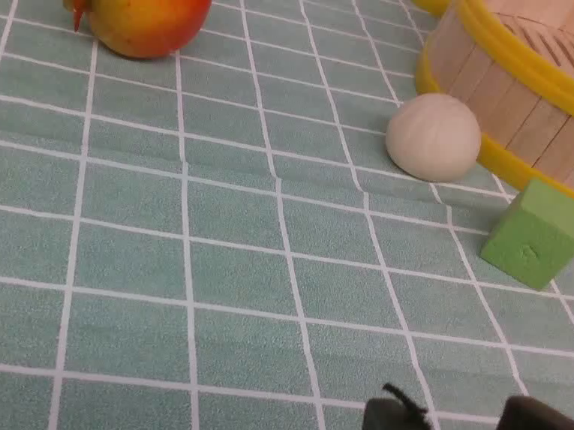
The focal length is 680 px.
Input: Measure the basket located at (548, 128) to the off-white bun located at (433, 136), straight line. (in mm) Digits only.
Output: 69
Input: Give me the width of the off-white bun, please. (in mm) Digits only.
Output: 50
Input: How far is the basket from me, looking through this camera, in mm? Digits only.
Output: 373
Input: How far into the scene is the off-white bun, counting from the camera, in mm? Digits only.
Output: 360
